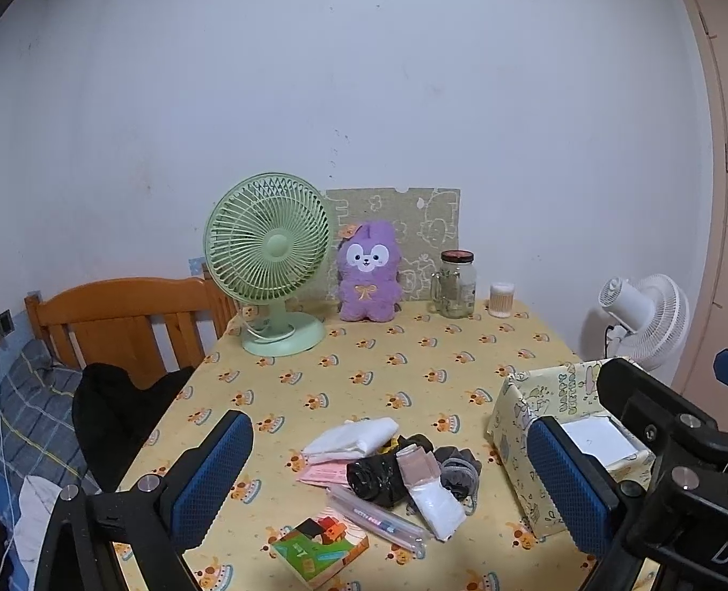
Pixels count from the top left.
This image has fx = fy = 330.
Find the depth of the green fan @ column 269, row 261. (in cm) No need to be exact. -> approximately 50 cm
At what distance from the camera does the yellow tablecloth @ column 386, row 374 appear (cm)? No need to be exact. -> approximately 52 cm
Which of these two is further from the camera: the white packet @ column 435, row 506, the white folded cloth @ column 353, row 435? -> the white folded cloth
Depth to the colourful block box @ column 320, row 547, please. (in cm) No need to be exact. -> approximately 22 cm
How distant is the yellow tablecloth @ column 386, row 374 from the colourful block box @ column 320, row 547 (cm)? No need to be exact. -> approximately 32 cm
How far is the grey sock @ column 461, row 468 located from the surface at column 248, row 188 (cm)? No need to be exact. -> approximately 46 cm
Depth of the surface at column 623, row 408 from the viewer (cm)? No need to be exact. -> approximately 8 cm
Let me know the depth of the grey sock @ column 461, row 468. (in cm) No need to be exact. -> approximately 28 cm
